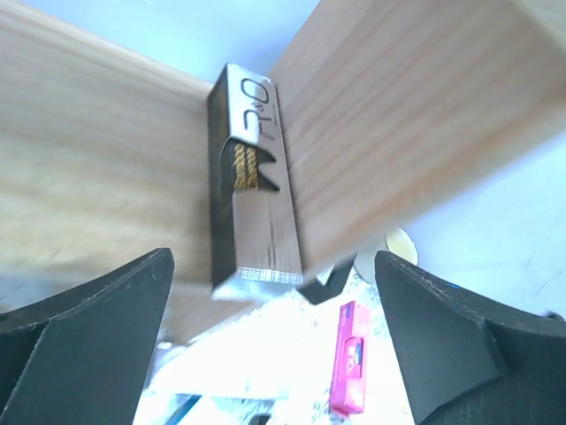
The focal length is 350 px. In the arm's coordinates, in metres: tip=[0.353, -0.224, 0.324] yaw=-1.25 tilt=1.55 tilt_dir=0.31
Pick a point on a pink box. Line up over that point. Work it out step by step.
Pink box: pixel (355, 323)
Going straight down, the gripper lands at: (191, 320)
Gap right in the picture ≈ 0.323 m
Gap up in the picture ≈ 0.123 m
Picture right, in the arm's axes = (cos(yaw), sin(yaw)) = (cos(-1.25), sin(-1.25)) = (0.315, -0.949)
Picture up, in the arm's axes = (-sin(yaw), cos(yaw)) = (0.949, 0.315)
Move = gap right × picture right + gap up × picture up = 0.323 × (0.315, -0.949) + 0.123 × (0.949, 0.315) = (0.218, -0.268) m
Target = tip + move = (0.353, -0.224) + (0.218, -0.268) = (0.571, -0.492) m
Distance to move = √(0.218² + (-0.268)²) = 0.345 m
Lined up already (within 0.02 m)? 0.345 ≥ 0.02, so no
